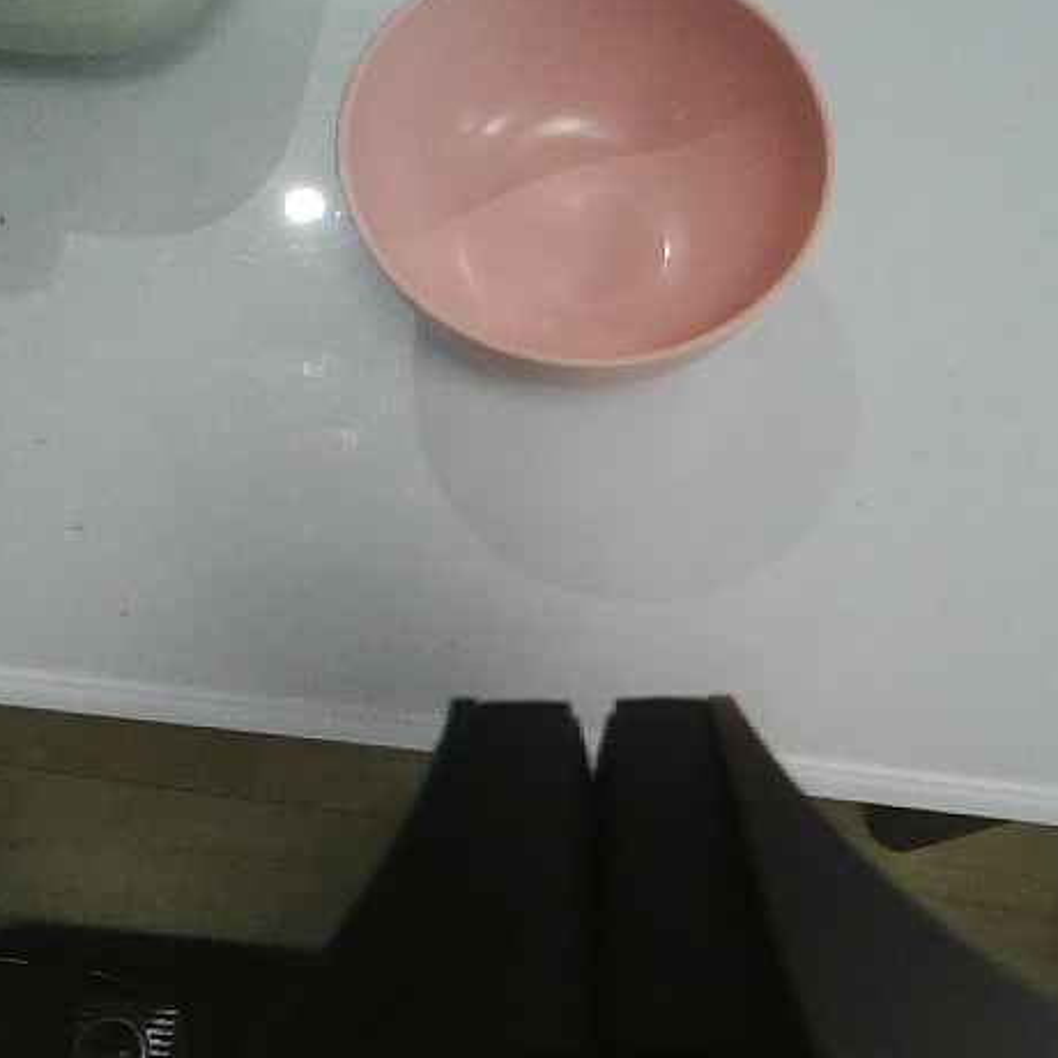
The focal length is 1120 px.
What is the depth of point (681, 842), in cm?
8.8
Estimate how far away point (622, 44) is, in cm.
34.2
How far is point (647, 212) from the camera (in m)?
0.35
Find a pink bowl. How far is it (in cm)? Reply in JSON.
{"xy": [587, 136], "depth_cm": 35.7}
